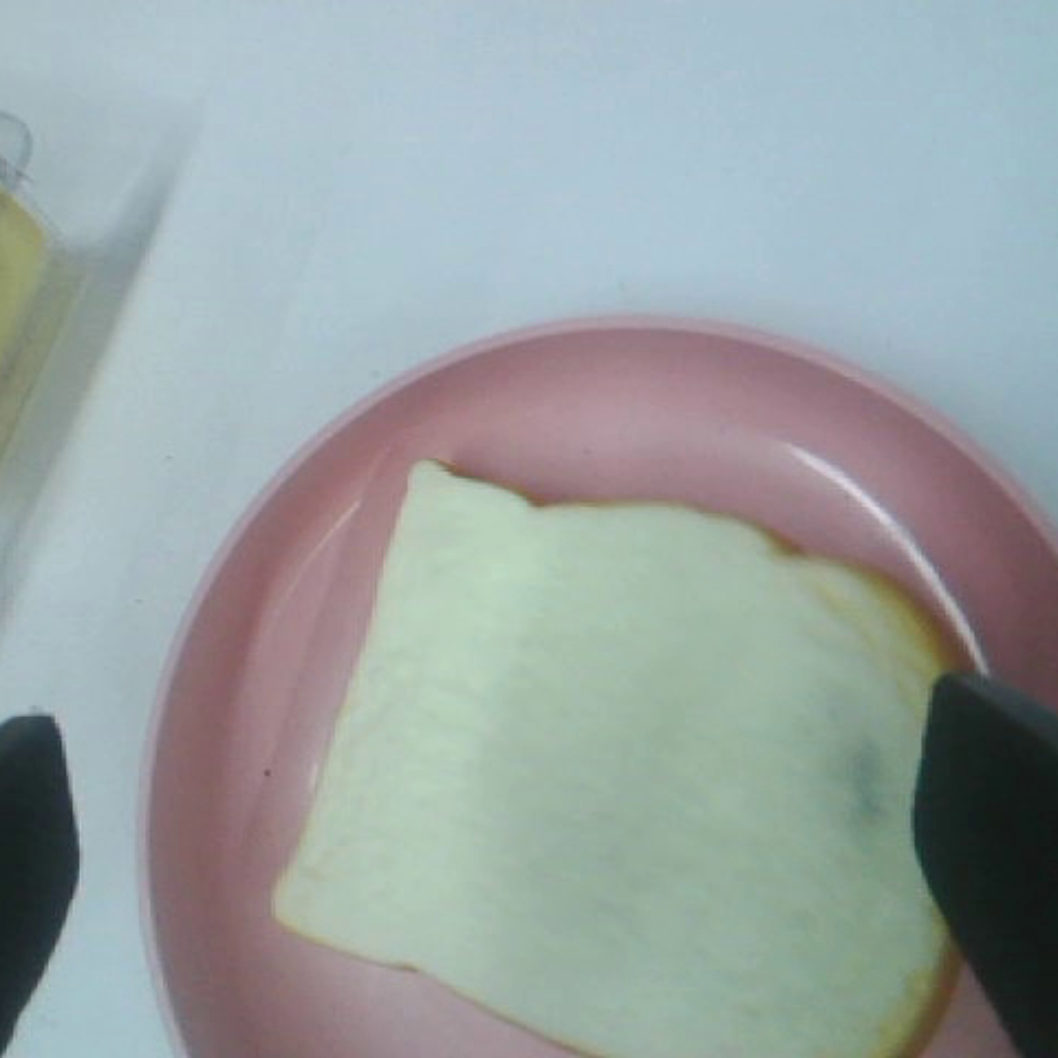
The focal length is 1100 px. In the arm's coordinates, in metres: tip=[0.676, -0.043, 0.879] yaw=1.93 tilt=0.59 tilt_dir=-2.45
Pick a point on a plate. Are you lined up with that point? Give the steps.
Plate: at (746, 424)
Going straight down, the gripper lands at: (575, 740)
Error right in the picture ≈ 0.039 m
Error up in the picture ≈ 0.072 m
Picture right, in the arm's axes = (cos(yaw), sin(yaw)) = (cos(1.93), sin(1.93)) = (-0.352, 0.936)
Picture up, in the arm's axes = (-sin(yaw), cos(yaw)) = (-0.936, -0.352)
Move = error right × picture right + error up × picture up = 0.039 × (-0.352, 0.936) + 0.072 × (-0.936, -0.352) = (-0.081, 0.011) m
Target = tip + move = (0.676, -0.043) + (-0.081, 0.011) = (0.595, -0.032) m
Distance to move = √((-0.081)² + 0.011²) = 0.082 m
Lined up (within 0.02 m)? 0.082 ≥ 0.02, so no
